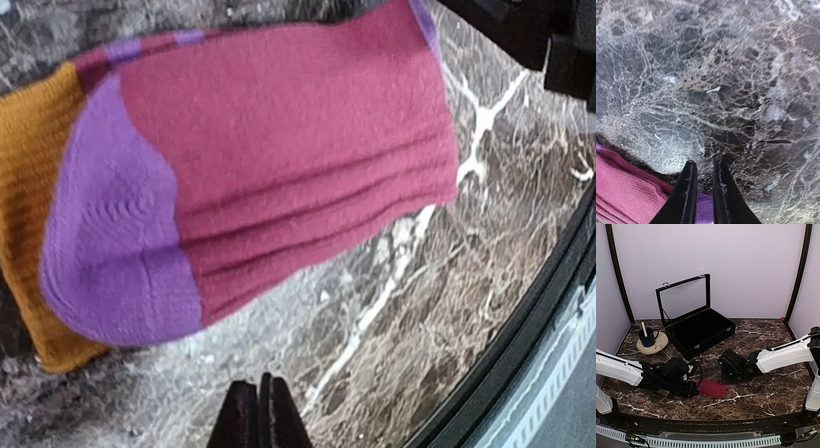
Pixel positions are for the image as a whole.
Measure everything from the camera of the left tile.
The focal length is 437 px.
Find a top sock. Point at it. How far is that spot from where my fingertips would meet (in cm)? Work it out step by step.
Where the fingertips would meet: pixel (257, 392), depth ≈ 9.0 cm
Top sock: pixel (272, 150), depth ≈ 12.6 cm
Forward = object depth - fingertip depth = 12.6 - 9.0 = 3.6 cm
Right of the fingertips ≈ 0.5 cm
Down from the fingertips ≈ -5.6 cm
Total distance = sqrt(forward^2 + right^2 + down^2) = sqrt(3.6^2 + 0.5^2 + (-5.6)^2) = 6.7 cm
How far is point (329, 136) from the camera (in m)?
0.136
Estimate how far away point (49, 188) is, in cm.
10.3
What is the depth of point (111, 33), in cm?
12.2
